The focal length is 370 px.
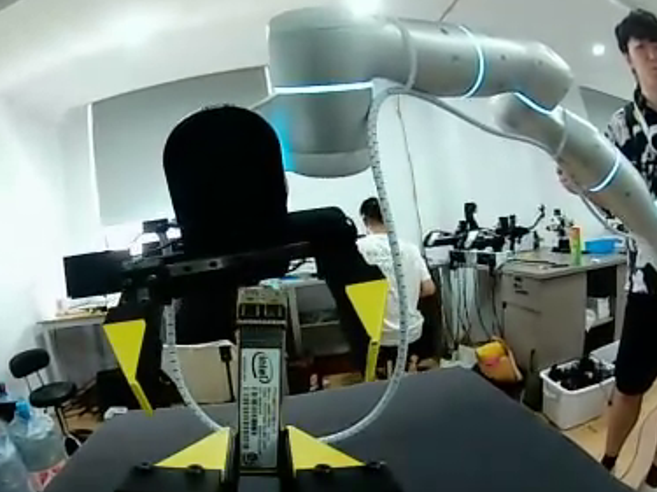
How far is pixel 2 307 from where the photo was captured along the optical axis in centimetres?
164.5

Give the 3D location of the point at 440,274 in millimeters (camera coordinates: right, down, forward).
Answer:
(820, 184, 2598)

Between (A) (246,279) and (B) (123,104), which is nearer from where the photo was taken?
(A) (246,279)

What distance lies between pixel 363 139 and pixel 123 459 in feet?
1.698

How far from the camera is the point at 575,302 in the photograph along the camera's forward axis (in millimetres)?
1665

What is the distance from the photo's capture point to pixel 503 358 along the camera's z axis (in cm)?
153.9

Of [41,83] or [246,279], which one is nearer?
[246,279]

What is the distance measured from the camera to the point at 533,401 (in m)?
1.648

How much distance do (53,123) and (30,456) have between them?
286.4cm

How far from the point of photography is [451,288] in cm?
256.5

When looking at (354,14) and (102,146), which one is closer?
(354,14)

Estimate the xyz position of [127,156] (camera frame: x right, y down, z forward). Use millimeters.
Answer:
(-1675, -818, 2759)

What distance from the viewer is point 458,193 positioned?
3.017 meters

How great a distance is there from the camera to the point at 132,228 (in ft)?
9.034

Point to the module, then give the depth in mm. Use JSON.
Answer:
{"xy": [260, 375], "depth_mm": 117}

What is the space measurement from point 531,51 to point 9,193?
114.98 inches

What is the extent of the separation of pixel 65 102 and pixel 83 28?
110.8 centimetres

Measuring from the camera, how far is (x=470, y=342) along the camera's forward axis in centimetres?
231.5
